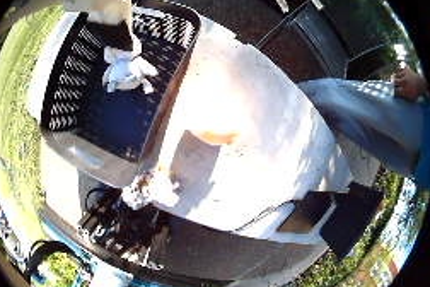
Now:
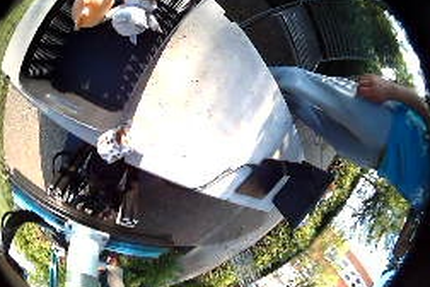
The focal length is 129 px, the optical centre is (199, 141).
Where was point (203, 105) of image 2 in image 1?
[232, 144]
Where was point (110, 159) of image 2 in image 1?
[135, 206]
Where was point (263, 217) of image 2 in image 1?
[309, 250]
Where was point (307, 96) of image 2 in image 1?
[346, 109]
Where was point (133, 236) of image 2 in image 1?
[159, 277]
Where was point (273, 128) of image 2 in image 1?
[316, 154]
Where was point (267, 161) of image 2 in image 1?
[312, 194]
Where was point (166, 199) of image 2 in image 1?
[203, 235]
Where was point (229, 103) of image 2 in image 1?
[261, 137]
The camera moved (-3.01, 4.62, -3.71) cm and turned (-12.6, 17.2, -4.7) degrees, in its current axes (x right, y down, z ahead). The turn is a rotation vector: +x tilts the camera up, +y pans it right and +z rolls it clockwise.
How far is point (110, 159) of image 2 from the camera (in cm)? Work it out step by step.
In image 1: (135, 206)
Lens distortion: too large to triangulate
Depth ≈ 30.7 cm
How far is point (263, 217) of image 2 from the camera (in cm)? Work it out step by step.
In image 1: (309, 250)
Lens distortion: too large to triangulate
Depth ≈ 235.9 cm
